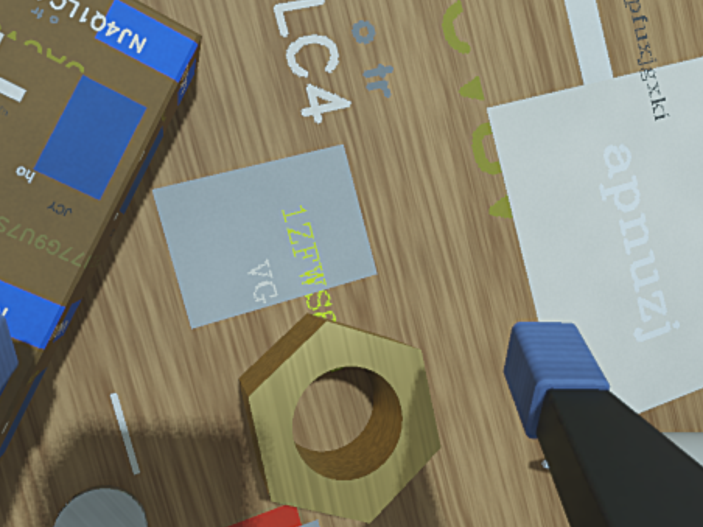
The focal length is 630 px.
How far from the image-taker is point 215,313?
0.146 metres

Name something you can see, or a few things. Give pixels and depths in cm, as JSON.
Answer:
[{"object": "nut", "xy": [366, 457], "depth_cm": 14.3}]

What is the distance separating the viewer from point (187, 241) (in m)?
0.144

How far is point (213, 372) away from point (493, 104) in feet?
0.321

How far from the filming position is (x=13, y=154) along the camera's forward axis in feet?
0.371

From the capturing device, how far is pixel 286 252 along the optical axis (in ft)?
0.493

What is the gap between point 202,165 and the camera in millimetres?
144

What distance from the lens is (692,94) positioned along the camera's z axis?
18.2cm

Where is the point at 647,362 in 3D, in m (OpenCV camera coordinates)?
(0.083, 0.028, 0.179)

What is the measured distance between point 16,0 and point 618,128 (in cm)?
14.9

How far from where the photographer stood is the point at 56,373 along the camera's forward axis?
0.137 metres

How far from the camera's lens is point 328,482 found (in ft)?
0.435

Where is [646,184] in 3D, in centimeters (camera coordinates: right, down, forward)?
(8.2, -2.2, 17.8)
